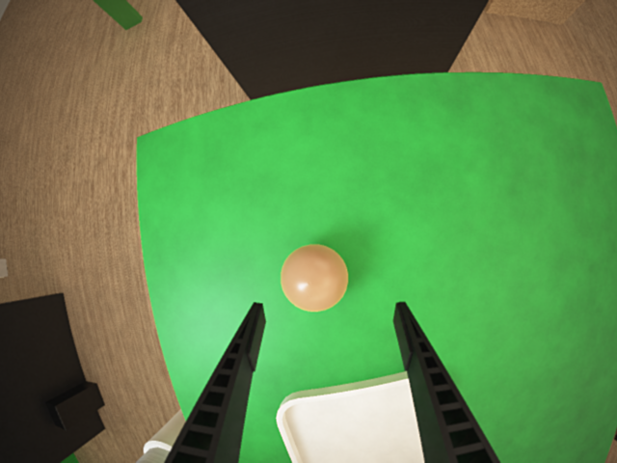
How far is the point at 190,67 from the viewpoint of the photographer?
1.14 m

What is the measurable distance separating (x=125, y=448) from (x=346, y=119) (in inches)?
79.53

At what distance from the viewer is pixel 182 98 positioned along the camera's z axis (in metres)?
1.14

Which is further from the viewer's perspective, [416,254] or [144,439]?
[144,439]

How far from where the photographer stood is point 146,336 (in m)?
1.14

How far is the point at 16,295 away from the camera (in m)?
1.34

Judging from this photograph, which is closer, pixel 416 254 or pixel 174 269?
pixel 416 254

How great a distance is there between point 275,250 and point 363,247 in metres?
0.08

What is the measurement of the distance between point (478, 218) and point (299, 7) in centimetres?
54.3

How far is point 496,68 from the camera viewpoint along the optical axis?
94.2 centimetres

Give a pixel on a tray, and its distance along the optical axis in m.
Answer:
[352,423], 0.263 m

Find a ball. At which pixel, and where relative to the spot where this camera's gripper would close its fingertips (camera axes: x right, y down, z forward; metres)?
(314, 278), offset (-0.005, -0.003, 0.086)

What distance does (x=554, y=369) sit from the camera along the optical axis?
0.760 ft

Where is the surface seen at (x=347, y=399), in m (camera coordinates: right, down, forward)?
(0.036, 0.172, 0.264)

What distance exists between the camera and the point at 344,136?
0.27 meters

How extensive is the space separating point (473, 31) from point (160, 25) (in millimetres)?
1576

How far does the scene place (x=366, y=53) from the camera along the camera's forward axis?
684 millimetres

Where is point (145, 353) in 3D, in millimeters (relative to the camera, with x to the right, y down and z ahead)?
(-769, 557, 1145)
